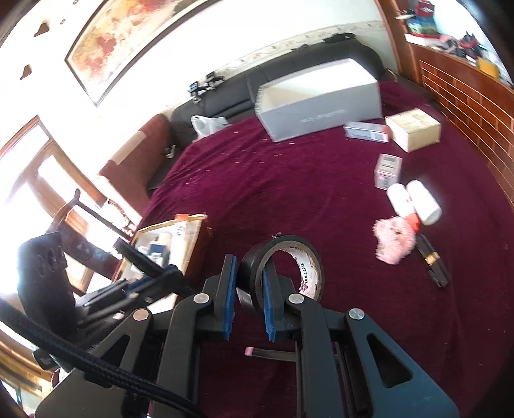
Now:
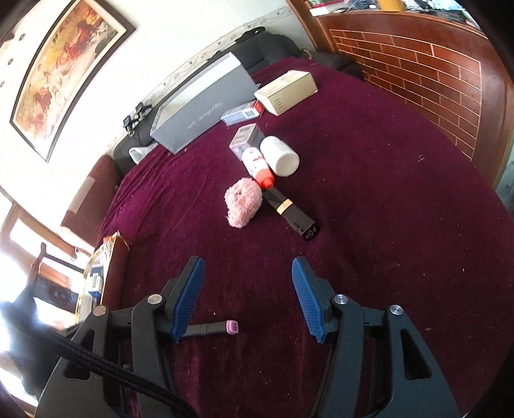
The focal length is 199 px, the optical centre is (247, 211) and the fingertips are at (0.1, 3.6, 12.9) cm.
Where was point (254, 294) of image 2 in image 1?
[396, 331]
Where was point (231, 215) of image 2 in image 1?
[387, 251]
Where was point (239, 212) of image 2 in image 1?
[399, 251]
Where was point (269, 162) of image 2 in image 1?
[416, 207]
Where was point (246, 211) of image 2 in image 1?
[404, 252]
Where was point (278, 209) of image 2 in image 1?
[427, 258]
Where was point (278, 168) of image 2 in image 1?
[427, 218]
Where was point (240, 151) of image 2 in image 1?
[386, 182]
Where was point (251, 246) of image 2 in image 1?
[396, 284]
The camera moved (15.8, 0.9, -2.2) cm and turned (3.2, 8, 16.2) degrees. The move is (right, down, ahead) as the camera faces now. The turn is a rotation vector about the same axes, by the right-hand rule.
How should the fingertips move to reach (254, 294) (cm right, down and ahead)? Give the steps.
Match in image 1: (396, 331)
Lens distortion: too large to triangulate
Depth ≈ 17.6 cm
Right of the camera ≈ 0.7 cm
Down from the camera ≈ 7.8 cm
From the fingertips = (right, down, depth) - fingertips = (0.7, 7.8, 17.6) - (0.1, 3.6, 12.9) = (0.6, 4.2, 4.7) cm
Between the fingers? no
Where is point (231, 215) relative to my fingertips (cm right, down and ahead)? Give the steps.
Match in image 1: (387, 251)
Lens distortion: too large to triangulate
Depth ≈ 22.3 cm
Right of the camera = (x - centre x) · depth / focal length = (231 - 247) · 22.3 / 199 = -1.8 cm
Down from the camera = (y - centre y) · depth / focal length = (215 - 211) · 22.3 / 199 = 0.4 cm
From the fingertips = (right, down, depth) - fingertips = (-1.8, 0.4, 22.3) - (0.1, 3.6, 12.9) = (-1.9, -3.2, 9.4) cm
Between the fingers? no
